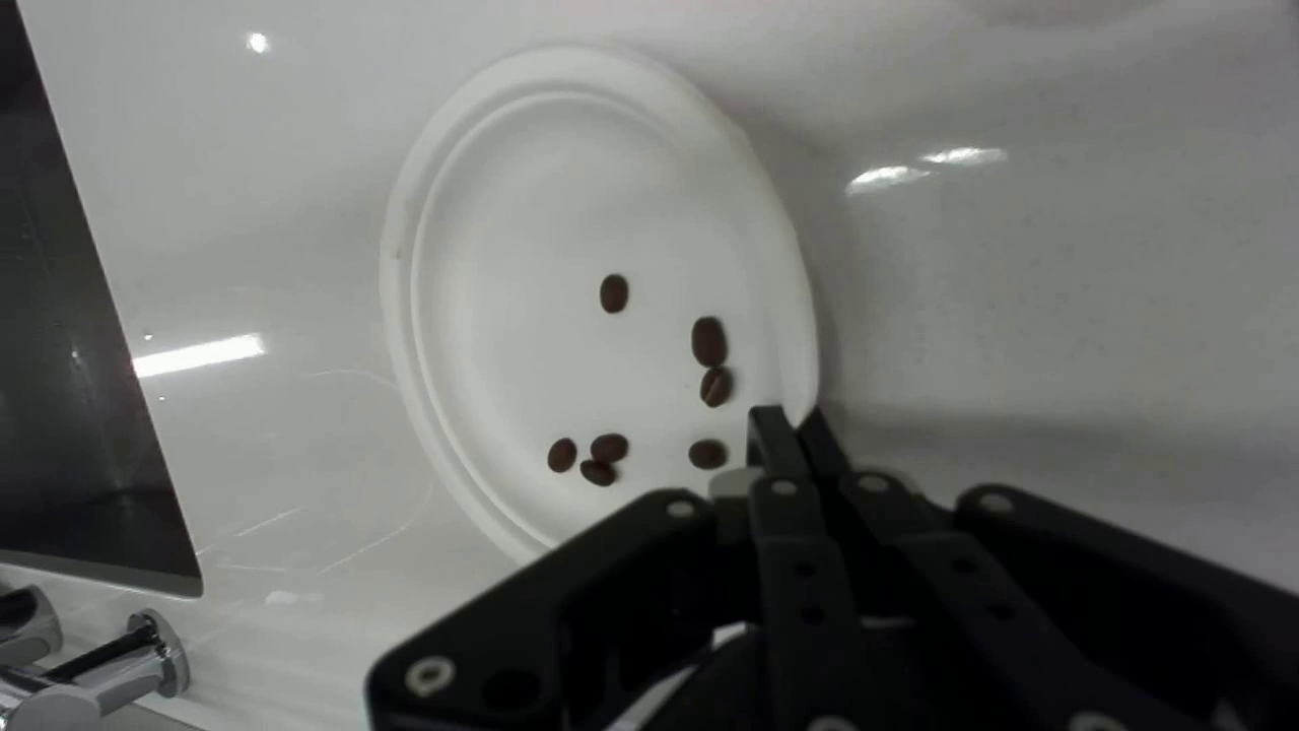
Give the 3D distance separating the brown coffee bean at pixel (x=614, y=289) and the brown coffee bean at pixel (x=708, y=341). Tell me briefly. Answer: Roughly 3.1 cm in a straight line.
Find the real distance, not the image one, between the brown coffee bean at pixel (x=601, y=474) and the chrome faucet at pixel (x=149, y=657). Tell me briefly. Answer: I get 35.6 cm.
